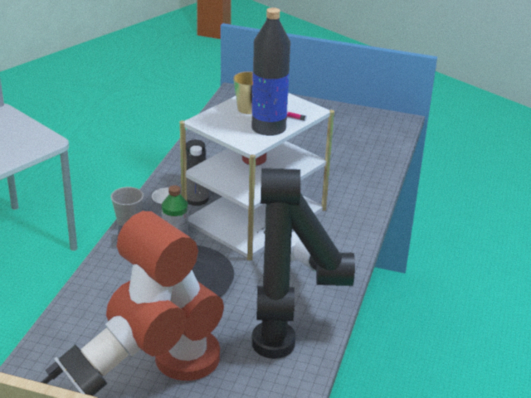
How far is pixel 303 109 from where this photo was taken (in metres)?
2.411

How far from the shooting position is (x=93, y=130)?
4215mm

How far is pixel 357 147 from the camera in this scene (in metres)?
2.869

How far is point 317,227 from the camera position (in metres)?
1.989

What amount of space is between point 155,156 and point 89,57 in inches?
42.17

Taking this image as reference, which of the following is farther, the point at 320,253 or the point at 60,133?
the point at 60,133

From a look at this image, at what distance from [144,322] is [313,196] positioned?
96.3 centimetres

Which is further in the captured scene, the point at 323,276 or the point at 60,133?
the point at 60,133

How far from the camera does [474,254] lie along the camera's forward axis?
3.524m

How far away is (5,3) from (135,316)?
3.164m

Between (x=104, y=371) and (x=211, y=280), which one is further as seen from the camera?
(x=211, y=280)

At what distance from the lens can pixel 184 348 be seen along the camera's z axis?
1.996 metres

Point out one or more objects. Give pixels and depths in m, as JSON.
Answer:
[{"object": "bottle", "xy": [176, 210], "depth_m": 2.357}]

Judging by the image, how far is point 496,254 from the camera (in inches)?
138.93

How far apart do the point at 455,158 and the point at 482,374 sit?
4.439 ft

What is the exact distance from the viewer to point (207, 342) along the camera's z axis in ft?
6.769

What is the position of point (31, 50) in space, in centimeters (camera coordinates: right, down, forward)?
(-120.4, -76.3, 477.6)

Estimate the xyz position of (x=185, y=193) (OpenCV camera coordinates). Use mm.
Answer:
(-211, -14, 2445)
